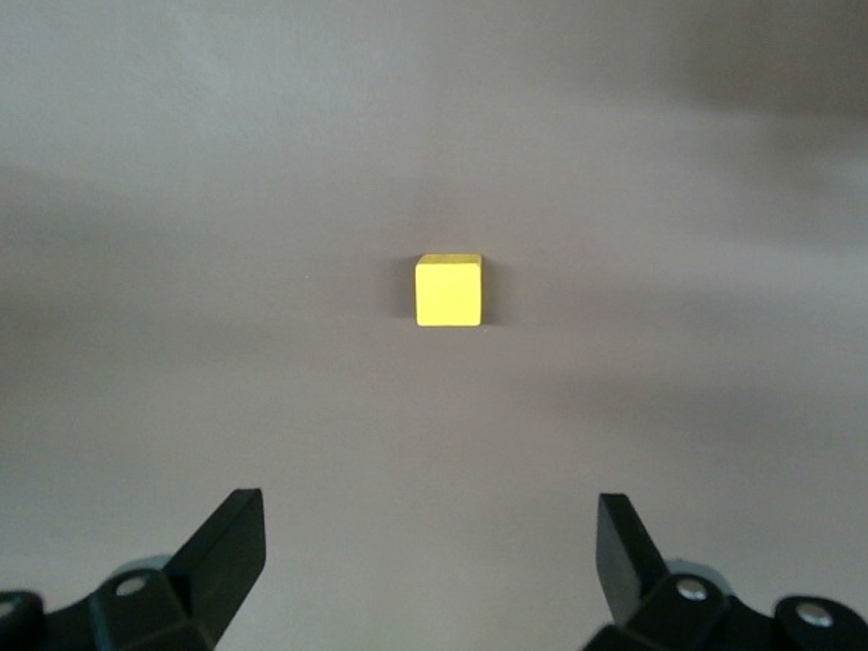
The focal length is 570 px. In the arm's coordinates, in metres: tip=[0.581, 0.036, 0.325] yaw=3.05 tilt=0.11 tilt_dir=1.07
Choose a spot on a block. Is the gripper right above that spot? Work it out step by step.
Block: at (448, 290)
Going straight down, the gripper lands at: (471, 299)
Gap right in the image ≈ -0.018 m
Gap up in the image ≈ 0.008 m
Image right, in the arm's axes = (cos(yaw), sin(yaw)) = (cos(3.05), sin(3.05)) = (-0.996, 0.091)
Image up, in the arm's axes = (-sin(yaw), cos(yaw)) = (-0.091, -0.996)
Move = gap right * image right + gap up * image up = -0.018 * (-0.996, 0.091) + 0.008 * (-0.091, -0.996) = (0.017, -0.010) m
Goal = tip + move = (0.581, 0.036) + (0.017, -0.010) = (0.598, 0.026) m
Distance to move = sqrt(0.017^2 + (-0.010)^2) = 0.01972 m
Lined up (within 0.02 m)? 0.01972 < 0.02, so yes
